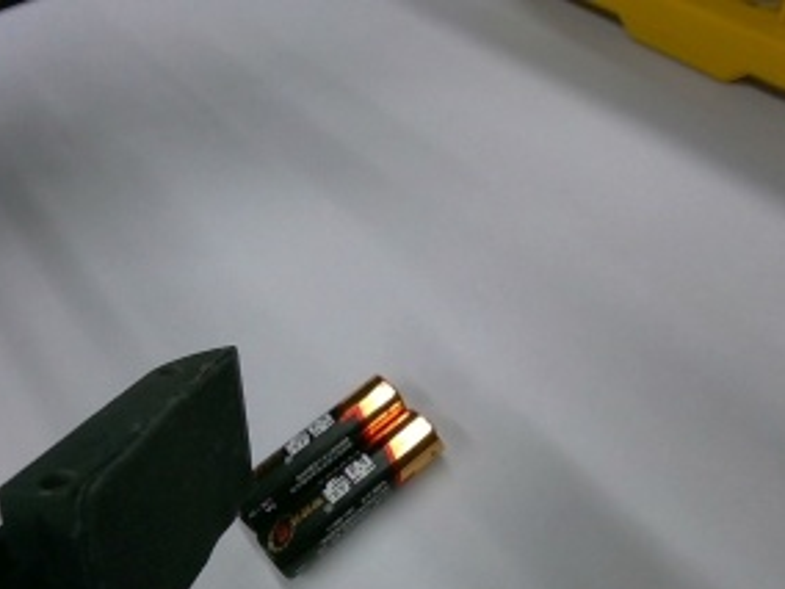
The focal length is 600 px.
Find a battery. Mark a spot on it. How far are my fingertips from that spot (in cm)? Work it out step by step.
Where the fingertips would meet: pixel (516, 366), depth ≈ 11.2 cm
Battery: pixel (316, 518), depth ≈ 14.7 cm
Ahead = object depth − fingertip depth = 14.7 − 11.2 = 3.5 cm
Right of the fingertips ≈ -4.6 cm
Down from the fingertips ≈ 3.9 cm
Total distance = √(ahead² + right² + down²) = √(3.5² + (-4.6)² + 3.9²) = 7.0 cm
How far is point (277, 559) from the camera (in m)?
0.143
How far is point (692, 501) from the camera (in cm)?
14.9
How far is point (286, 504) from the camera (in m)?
0.148
